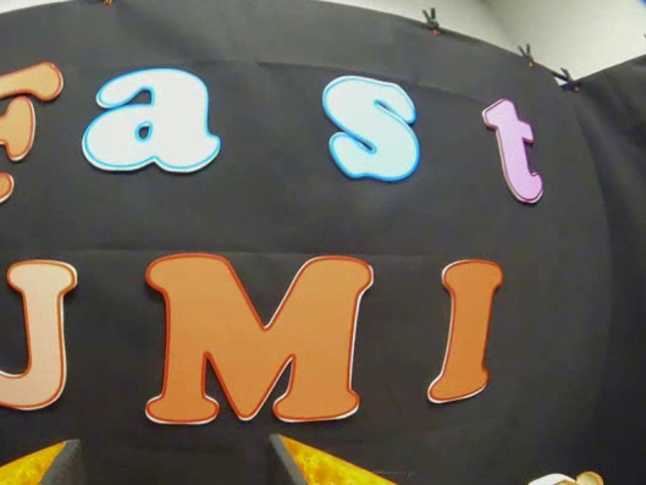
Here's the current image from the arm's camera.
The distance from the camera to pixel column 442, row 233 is 75.9 cm.
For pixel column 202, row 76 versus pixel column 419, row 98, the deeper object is pixel column 419, row 98.
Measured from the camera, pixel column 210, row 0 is 70.0 cm away.
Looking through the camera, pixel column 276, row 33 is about 72.9 cm away.
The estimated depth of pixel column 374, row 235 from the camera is 70.8 cm.
